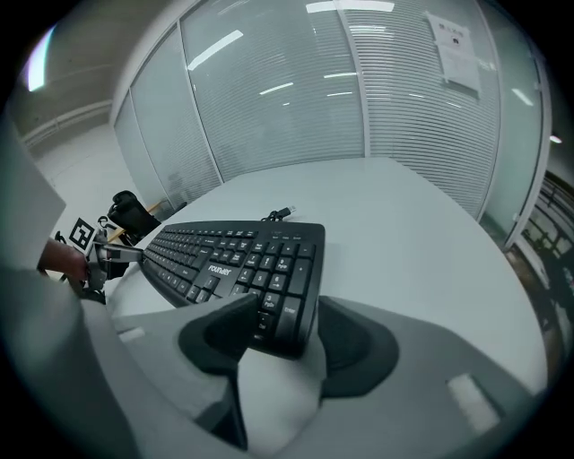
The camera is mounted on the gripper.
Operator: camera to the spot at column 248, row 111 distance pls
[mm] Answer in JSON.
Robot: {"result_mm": 788}
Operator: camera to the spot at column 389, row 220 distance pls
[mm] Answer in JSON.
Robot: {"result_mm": 246}
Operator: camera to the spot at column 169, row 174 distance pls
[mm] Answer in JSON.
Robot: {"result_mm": 1409}
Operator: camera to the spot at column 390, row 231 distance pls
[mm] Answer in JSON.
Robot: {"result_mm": 220}
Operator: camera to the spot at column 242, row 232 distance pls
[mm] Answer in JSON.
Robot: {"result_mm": 197}
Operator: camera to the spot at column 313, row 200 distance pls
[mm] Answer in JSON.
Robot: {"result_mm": 391}
